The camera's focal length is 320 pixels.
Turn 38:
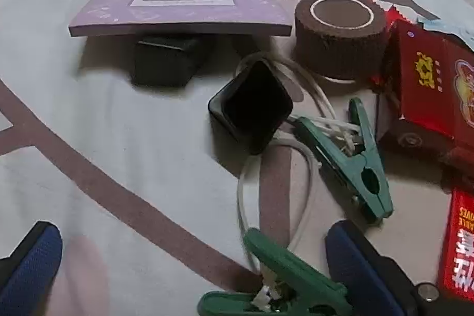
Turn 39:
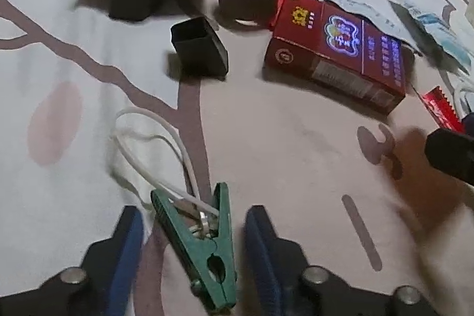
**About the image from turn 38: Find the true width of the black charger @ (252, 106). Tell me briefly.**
I'd say 0.023 metres.

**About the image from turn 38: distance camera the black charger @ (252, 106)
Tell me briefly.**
0.105 metres, roughly.

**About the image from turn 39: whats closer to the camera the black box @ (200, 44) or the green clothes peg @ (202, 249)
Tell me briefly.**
The closer one is the green clothes peg.

